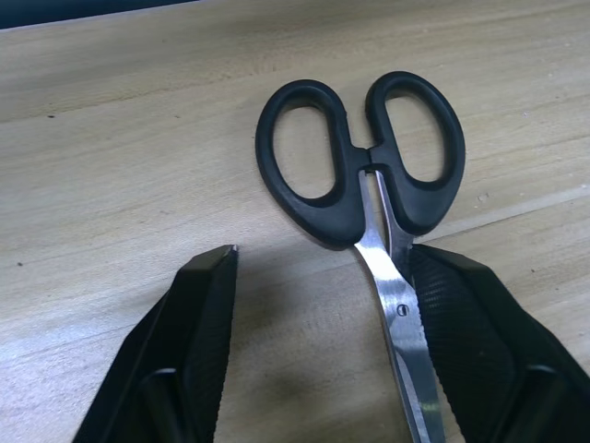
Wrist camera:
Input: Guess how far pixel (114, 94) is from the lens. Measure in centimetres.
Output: It's about 11.8 centimetres away.
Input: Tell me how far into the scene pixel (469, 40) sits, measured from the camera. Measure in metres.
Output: It's 0.139 metres away.
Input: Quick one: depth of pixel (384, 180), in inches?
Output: About 4.6 inches from the camera.
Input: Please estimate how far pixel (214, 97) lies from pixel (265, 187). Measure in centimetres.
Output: Looks like 3.6 centimetres.
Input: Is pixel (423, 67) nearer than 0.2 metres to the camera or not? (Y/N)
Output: Y
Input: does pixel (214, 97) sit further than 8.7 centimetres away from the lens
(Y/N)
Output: Y
